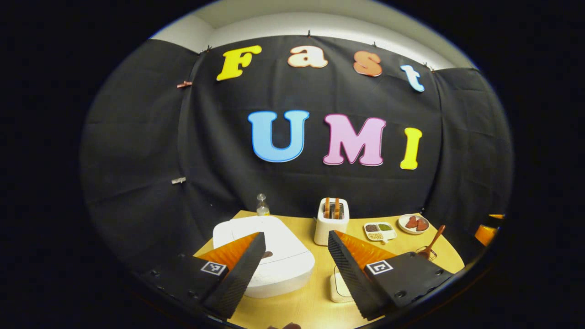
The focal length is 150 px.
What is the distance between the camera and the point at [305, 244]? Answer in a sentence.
Along the camera's viewing axis, the point at [305, 244] is 21.3 inches out.
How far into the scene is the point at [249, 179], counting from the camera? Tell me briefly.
The depth of the point at [249, 179] is 31.6 inches.
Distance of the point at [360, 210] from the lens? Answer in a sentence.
Looking through the camera, the point at [360, 210] is about 30.5 inches away.
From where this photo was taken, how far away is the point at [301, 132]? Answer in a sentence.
Along the camera's viewing axis, the point at [301, 132] is 29.2 inches out.
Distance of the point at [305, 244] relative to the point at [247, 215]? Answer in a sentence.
A straight line from the point at [247, 215] to the point at [305, 244] would be 15.5 inches long.
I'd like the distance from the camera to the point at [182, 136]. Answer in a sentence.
The z-distance from the camera to the point at [182, 136] is 28.3 inches.
